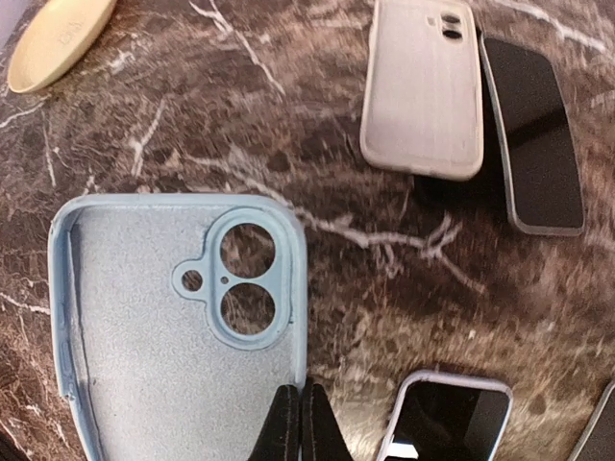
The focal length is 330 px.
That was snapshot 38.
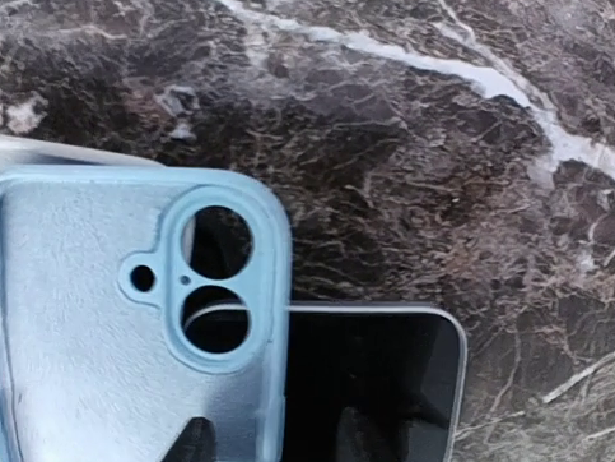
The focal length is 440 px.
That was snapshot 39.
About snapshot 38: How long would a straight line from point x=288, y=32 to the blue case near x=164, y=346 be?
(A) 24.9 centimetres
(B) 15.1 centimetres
A
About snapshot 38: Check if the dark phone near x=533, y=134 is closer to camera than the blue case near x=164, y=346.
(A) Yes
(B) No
B
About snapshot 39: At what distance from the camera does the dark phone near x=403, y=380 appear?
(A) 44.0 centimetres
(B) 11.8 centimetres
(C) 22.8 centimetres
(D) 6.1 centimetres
B
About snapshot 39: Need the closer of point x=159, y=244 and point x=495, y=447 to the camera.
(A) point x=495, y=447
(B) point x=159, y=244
B
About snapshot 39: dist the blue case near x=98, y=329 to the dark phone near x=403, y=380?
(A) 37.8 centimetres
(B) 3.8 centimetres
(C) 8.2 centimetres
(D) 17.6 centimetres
C
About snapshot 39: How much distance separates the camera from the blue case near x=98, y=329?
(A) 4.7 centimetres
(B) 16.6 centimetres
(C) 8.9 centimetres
C
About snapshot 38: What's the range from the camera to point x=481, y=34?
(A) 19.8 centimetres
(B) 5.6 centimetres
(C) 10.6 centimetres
A
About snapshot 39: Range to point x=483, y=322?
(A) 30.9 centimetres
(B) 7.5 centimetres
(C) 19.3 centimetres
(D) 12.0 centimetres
D
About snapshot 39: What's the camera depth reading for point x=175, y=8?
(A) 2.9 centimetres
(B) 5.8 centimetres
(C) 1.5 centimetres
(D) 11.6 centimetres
D
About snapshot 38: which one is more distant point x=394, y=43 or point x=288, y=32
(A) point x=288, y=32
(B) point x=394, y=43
A
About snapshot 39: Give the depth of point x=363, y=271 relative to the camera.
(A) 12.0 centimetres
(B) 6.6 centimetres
A
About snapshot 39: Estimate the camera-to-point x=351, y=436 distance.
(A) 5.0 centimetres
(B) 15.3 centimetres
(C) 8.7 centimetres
C
